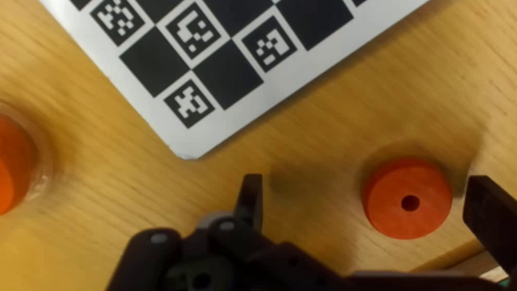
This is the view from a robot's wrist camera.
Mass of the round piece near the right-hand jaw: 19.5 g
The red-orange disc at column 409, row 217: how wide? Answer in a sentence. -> It measures about 3.8cm.
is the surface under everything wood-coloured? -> Yes, it looks like wood.
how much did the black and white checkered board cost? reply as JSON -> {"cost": null, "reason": "can't tell the price from a photo"}
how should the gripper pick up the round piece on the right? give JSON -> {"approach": "open the jaws wide enough to straddle it", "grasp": "close on opposite sides of the rim", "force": "gentle, increase only if it slips"}
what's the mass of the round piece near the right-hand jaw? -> 19.5 g
